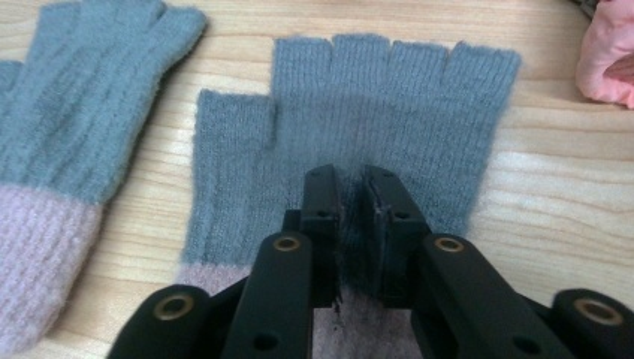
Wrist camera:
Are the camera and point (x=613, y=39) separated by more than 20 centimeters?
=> No.
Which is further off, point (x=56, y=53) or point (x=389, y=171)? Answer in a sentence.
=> Looking at point (x=56, y=53) and point (x=389, y=171), the one further back is point (x=56, y=53).
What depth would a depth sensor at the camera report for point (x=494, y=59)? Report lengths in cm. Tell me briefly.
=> Measured from the camera, point (x=494, y=59) is 10.6 centimeters away.
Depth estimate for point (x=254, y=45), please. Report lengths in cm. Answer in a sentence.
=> The distance between the camera and point (x=254, y=45) comes out to 15.1 centimeters.
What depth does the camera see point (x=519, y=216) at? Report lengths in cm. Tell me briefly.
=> Along the camera's viewing axis, point (x=519, y=216) is 11.0 centimeters out.
